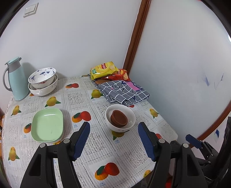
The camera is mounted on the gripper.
width (the white bowl at (130, 115)) (cm) = 11.5
line length the painted bowl at (41, 76) to the white bowl at (130, 115) (cm) = 56.0
